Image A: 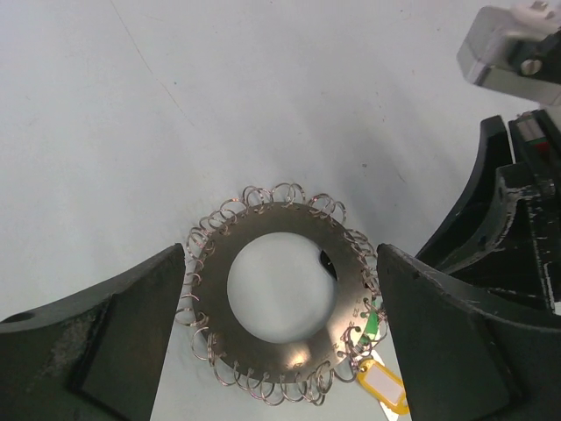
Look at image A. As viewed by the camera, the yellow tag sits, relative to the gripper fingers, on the right.
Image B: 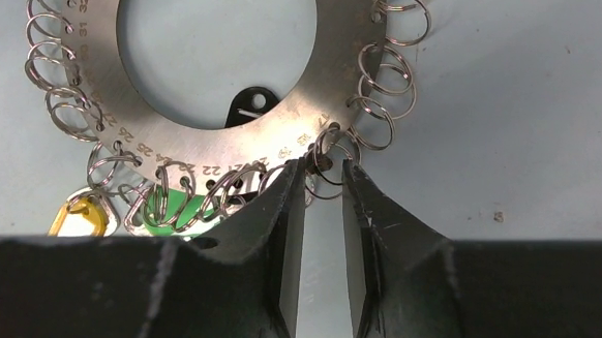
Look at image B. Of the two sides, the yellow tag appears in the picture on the left.
